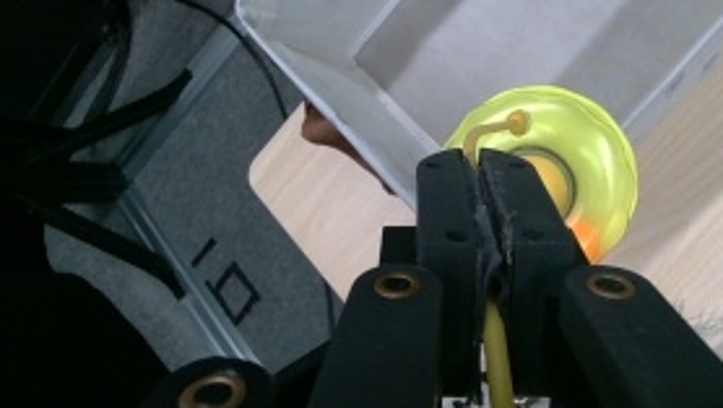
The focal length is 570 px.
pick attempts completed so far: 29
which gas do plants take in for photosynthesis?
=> Plants take in carbon dioxide for photosynthesis.
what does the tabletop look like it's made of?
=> It looks like light-coloured wood or a wood-effect laminate.
Which one is deeper in the image, the disc @ (573,152) or the spot at (625,32)? Reply in plain English.
=> That's the spot at (625,32).
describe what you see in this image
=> A black gripper holds a thin yellow rod with a bent end over a shiny yellow-green round object, next to a pale bin on a light wooden surface, with grey carpet below.
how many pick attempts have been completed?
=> 29 pick attempts have been completed so far.
I'm wondering how far the disc @ (573,152) is from the spot at (625,32). Reply in plain English.
=> Roughly 38.0 centimetres.
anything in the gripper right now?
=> Yes, it's holding a thin yellow rod with a bent, knobbed end.
